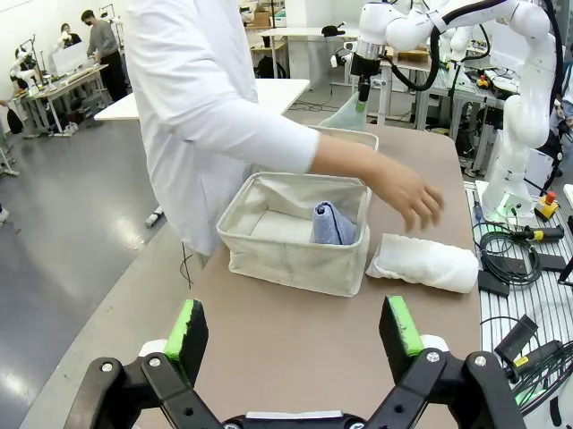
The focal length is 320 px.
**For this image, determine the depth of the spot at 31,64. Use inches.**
136.0 inches.

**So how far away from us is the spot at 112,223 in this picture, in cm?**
222.8 centimeters.

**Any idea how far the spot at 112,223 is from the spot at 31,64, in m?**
3.729 meters.

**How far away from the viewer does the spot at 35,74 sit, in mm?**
3494 millimeters.

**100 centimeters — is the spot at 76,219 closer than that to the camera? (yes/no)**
No.

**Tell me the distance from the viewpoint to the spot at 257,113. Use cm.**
50.7 centimeters.

